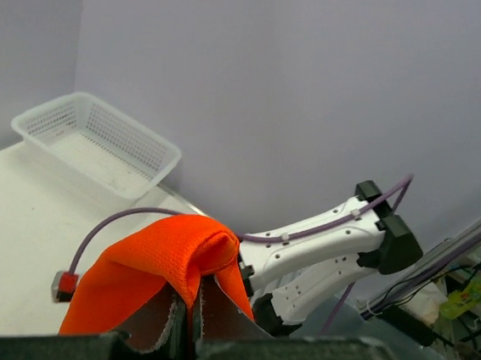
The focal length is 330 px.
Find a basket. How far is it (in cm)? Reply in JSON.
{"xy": [79, 129], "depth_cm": 96.0}
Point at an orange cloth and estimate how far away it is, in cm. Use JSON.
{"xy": [179, 250], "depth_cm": 11.0}
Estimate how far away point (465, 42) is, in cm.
55.2
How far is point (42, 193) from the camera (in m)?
0.767
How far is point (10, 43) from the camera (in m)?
0.694
